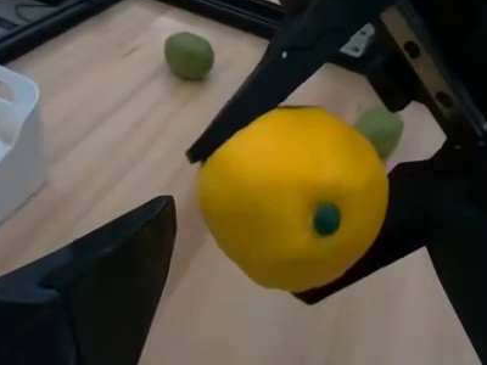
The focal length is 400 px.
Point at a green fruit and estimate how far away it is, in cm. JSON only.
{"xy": [188, 48], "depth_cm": 41.3}
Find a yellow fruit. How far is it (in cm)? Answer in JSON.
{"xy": [294, 189], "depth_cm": 9.1}
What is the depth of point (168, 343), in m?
0.24
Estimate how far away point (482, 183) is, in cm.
11.7
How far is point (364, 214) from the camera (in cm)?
9.8
